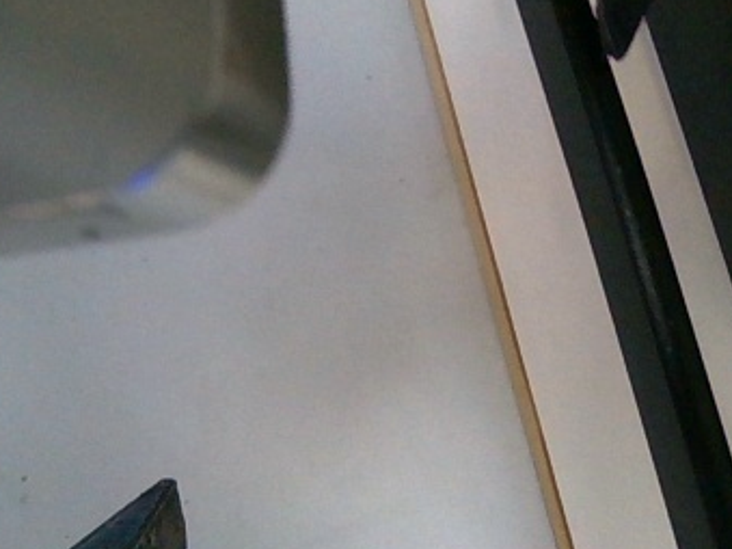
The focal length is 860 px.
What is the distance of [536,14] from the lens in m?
0.143

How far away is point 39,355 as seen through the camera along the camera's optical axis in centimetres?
27.0

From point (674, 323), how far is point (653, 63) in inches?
3.17

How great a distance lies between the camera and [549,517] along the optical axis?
0.915ft

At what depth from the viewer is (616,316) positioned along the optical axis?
134 millimetres

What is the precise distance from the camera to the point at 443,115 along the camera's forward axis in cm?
30.9

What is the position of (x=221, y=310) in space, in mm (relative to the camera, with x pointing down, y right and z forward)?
(12, -46, 282)

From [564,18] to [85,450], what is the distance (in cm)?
19.6

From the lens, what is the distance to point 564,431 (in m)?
0.255

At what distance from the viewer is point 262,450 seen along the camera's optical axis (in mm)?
272

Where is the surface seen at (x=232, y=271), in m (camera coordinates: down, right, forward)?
(-0.001, -0.043, 0.286)

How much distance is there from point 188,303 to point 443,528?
0.357 feet

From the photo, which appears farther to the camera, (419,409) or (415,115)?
(415,115)

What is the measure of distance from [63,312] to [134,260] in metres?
0.027

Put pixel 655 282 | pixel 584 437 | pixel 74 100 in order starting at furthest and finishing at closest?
1. pixel 584 437
2. pixel 655 282
3. pixel 74 100

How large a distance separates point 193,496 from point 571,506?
0.381 feet

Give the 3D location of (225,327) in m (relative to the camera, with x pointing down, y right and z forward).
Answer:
(0.017, -0.044, 0.281)

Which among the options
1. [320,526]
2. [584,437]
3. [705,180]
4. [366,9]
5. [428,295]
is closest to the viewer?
[705,180]

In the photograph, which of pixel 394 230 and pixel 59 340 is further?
pixel 394 230

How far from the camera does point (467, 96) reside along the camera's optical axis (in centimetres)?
28.5

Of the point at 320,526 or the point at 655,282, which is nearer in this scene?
the point at 655,282

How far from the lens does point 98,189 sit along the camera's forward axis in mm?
57

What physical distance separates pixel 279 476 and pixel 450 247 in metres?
0.097
